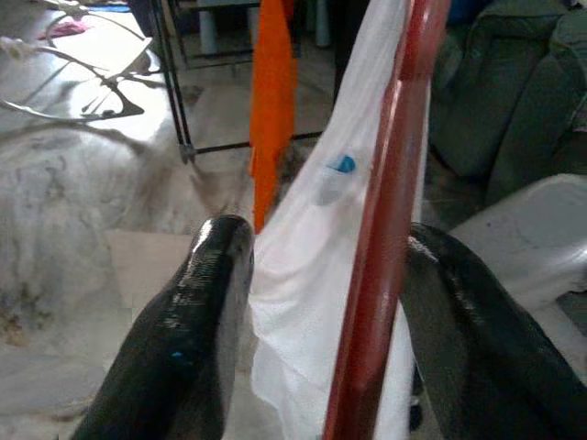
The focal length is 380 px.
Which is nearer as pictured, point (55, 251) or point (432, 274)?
point (432, 274)

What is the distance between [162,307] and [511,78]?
1144 millimetres

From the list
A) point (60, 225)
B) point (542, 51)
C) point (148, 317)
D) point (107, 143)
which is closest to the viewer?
point (148, 317)

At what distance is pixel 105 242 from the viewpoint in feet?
3.44

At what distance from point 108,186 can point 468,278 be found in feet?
4.31

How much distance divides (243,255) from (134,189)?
123.4cm

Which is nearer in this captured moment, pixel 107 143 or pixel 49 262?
pixel 49 262

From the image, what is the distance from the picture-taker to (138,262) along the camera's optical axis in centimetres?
99.9

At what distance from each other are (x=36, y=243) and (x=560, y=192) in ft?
3.96

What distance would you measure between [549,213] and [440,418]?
9.92 inches

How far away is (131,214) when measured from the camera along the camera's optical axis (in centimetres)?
112.1

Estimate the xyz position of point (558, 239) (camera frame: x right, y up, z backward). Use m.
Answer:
(0.179, -0.015, -0.255)

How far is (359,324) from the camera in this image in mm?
70

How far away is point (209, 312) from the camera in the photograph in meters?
0.06

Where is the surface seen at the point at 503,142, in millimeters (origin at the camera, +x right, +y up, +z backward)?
(599, 218, -1081)

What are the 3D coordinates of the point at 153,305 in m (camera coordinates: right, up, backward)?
(-0.025, -0.015, -0.065)

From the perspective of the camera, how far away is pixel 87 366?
2.701 feet

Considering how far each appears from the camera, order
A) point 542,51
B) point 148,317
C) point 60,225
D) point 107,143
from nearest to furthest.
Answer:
point 148,317, point 542,51, point 60,225, point 107,143

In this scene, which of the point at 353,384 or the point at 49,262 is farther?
the point at 49,262

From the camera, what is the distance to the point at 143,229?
1.08m

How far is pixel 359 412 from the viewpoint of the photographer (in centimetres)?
6.7

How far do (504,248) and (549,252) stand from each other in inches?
1.17

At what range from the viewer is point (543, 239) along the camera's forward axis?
0.26 metres
